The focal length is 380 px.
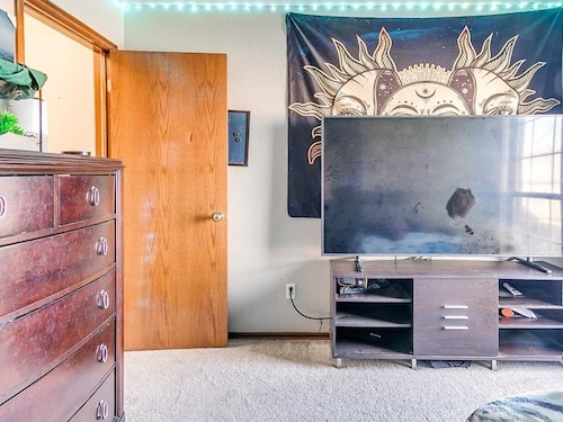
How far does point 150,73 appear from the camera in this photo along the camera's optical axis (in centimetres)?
251

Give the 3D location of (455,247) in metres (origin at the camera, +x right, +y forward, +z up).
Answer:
(1.12, 2.45, -0.23)

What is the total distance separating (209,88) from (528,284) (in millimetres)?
2496

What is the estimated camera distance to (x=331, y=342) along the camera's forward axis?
2370 millimetres

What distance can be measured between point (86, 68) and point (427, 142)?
93.6 inches

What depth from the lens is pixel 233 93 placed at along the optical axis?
2.72 m

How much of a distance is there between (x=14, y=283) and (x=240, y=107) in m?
2.01

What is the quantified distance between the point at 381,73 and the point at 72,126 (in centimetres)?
222

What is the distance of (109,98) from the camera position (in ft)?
8.26

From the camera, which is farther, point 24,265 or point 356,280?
point 356,280

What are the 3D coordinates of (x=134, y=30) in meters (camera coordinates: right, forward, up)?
(-1.06, 2.67, 1.30)

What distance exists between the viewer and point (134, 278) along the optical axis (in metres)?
2.60

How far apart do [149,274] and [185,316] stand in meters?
0.38

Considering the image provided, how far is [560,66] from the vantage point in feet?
8.53

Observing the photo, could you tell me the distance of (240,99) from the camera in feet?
8.94

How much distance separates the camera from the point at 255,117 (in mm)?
2731

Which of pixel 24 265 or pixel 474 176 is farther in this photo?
pixel 474 176

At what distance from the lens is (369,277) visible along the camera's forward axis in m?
2.30

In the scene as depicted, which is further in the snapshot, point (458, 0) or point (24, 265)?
point (458, 0)

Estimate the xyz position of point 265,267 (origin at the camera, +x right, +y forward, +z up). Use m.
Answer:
(-0.12, 2.83, -0.41)

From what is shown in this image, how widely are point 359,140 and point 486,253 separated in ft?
3.58
